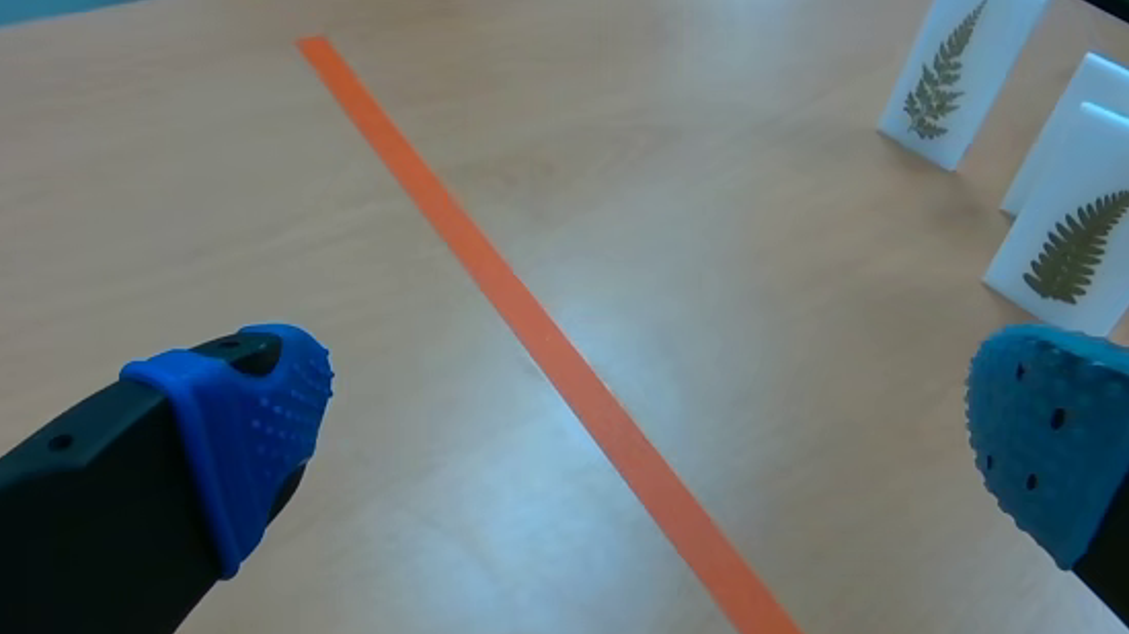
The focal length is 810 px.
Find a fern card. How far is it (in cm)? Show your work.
Location: (982, 19)
Edges: (918, 39), (1002, 83)
Size in pixels = sqrt((1002 - 918)^2 + (83 - 39)^2) = 95 px
Actual size ≈ 5.2 cm
Distance from the camera = focal length * actual size / size in pixels = 810 * 5.2 / 95 = 44.3 cm
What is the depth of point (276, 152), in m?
0.447
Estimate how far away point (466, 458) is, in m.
0.330
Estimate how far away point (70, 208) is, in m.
0.406
